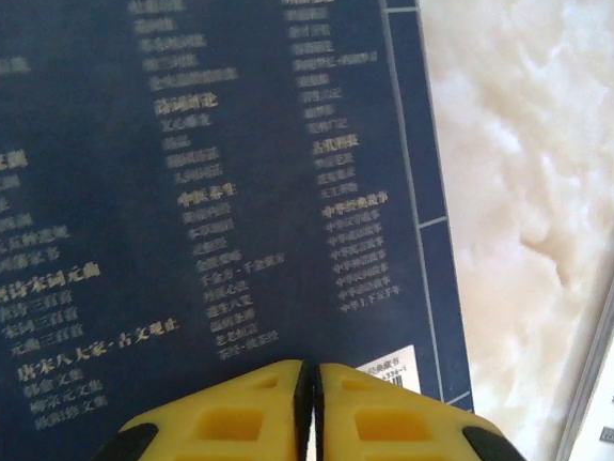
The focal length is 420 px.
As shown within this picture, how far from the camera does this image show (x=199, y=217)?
0.078 metres

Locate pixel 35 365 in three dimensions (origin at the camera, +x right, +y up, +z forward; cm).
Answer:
(-4.6, -2.3, 7.0)

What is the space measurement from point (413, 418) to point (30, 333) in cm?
6.5

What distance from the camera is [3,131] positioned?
6.5 cm

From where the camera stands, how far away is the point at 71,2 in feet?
0.219

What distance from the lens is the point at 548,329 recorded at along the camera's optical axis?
0.440ft

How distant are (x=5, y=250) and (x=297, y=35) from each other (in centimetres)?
6.4

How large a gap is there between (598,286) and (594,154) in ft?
0.146

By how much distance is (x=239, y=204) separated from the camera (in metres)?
0.081

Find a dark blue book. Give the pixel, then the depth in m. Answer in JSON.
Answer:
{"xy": [185, 183], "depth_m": 0.076}

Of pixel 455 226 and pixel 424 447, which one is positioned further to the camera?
pixel 455 226

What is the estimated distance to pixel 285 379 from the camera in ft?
0.262

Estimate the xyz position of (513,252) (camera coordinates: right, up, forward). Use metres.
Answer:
(0.061, -0.007, 0.124)

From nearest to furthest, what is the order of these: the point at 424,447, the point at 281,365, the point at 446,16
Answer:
1. the point at 424,447
2. the point at 281,365
3. the point at 446,16

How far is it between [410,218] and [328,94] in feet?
0.111

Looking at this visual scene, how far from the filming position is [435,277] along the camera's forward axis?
0.102 m

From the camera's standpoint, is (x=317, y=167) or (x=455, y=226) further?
(x=455, y=226)

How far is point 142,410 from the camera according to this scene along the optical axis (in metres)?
0.078
